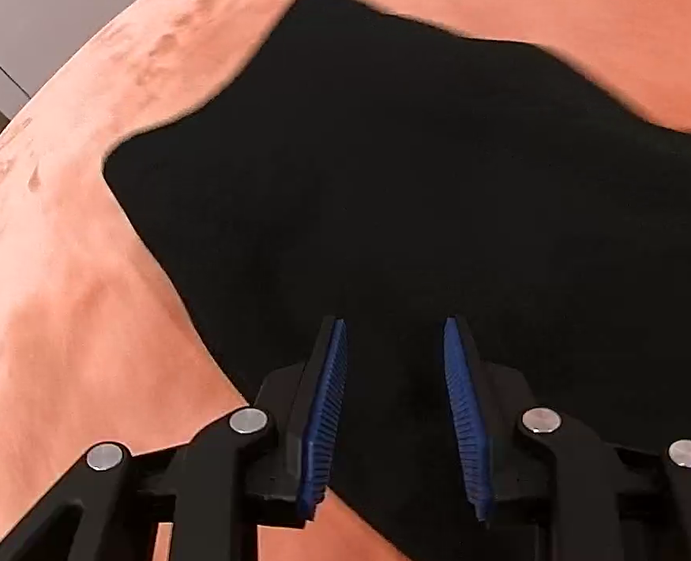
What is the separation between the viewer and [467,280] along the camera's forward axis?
187 millimetres

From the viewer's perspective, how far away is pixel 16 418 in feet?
0.739

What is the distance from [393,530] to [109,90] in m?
0.315

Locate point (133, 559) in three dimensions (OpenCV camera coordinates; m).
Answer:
(-0.035, 0.046, 0.064)

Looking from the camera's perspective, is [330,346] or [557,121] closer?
[330,346]

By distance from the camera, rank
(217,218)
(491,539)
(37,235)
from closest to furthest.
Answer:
1. (491,539)
2. (217,218)
3. (37,235)

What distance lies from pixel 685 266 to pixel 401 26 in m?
0.192

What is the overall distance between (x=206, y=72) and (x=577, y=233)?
231mm

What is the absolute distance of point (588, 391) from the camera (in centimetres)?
16.3

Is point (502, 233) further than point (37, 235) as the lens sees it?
No

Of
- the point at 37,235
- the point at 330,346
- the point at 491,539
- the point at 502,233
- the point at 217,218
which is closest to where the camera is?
the point at 330,346

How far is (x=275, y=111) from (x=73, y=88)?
0.196m

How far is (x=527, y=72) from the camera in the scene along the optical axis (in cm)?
21.6

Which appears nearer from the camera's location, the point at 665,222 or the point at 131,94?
the point at 665,222

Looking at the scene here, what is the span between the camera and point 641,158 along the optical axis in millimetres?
183

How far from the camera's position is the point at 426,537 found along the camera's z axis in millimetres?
163

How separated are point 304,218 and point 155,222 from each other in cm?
8.3

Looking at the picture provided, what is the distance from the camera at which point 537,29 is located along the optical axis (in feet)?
0.755

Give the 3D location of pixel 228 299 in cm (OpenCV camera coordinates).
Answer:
(-5.1, 0.9, 21.0)

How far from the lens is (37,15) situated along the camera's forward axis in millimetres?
688

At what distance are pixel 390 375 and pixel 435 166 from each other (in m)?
0.091

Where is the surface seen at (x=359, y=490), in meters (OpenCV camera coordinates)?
(0.004, 0.081, 0.174)

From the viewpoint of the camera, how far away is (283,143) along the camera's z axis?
230 millimetres
